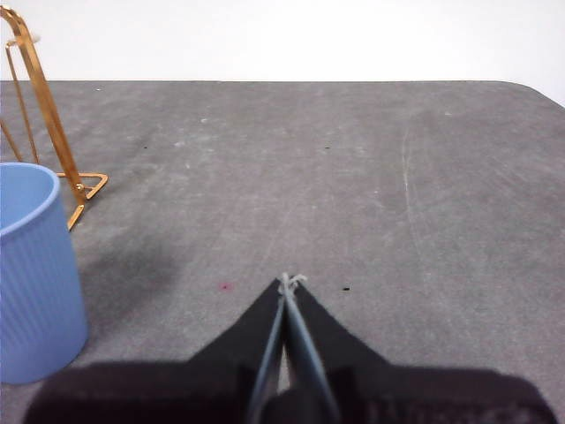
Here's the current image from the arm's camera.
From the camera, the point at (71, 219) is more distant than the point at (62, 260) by 13.9 centimeters.
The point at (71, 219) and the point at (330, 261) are 23.0 centimeters apart.
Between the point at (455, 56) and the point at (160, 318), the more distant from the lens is the point at (455, 56).
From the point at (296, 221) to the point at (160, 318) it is 14.5 centimeters.
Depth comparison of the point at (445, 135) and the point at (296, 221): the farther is the point at (445, 135).
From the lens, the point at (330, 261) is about 31.5 centimeters away.
